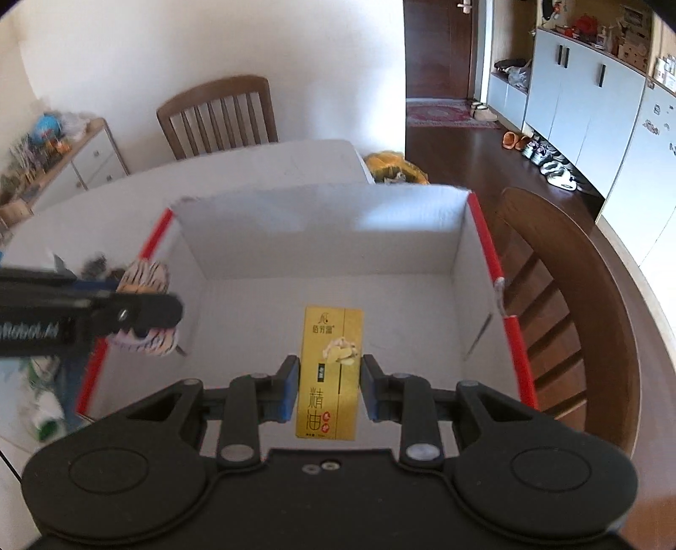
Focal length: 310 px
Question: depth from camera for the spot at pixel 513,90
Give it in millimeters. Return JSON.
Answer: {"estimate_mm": 1761}

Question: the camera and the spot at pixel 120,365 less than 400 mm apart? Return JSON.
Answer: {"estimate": true}

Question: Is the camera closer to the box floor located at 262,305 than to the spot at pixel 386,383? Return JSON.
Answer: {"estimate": false}

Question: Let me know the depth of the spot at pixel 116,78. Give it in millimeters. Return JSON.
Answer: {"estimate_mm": 821}

